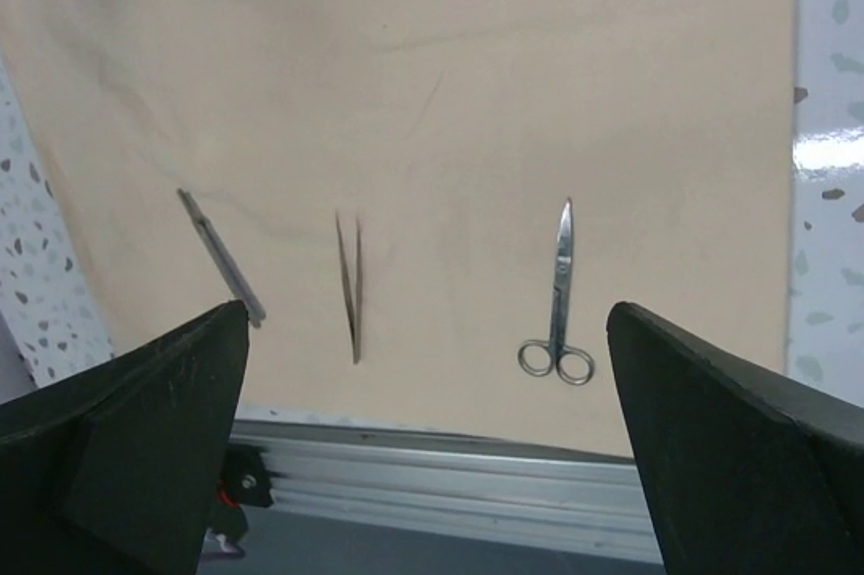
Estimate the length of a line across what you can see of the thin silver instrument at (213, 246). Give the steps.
Physical span ≈ 13.1 cm
Edges: (178, 189), (260, 321)
Apparent span = sqrt((260 - 178)^2 + (321 - 189)^2) = 155 px
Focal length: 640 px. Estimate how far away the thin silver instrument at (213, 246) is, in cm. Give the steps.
Distance from the camera = focal length * physical span / apparent span = 640 * 13.1 / 155 = 54.1 cm
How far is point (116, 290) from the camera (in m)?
0.62
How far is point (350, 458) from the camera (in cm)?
57.1
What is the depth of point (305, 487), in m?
0.61
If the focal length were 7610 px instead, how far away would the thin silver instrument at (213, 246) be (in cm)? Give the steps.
Distance from the camera = focal length * physical span / apparent span = 7610 * 13.1 / 155 = 643.2 cm
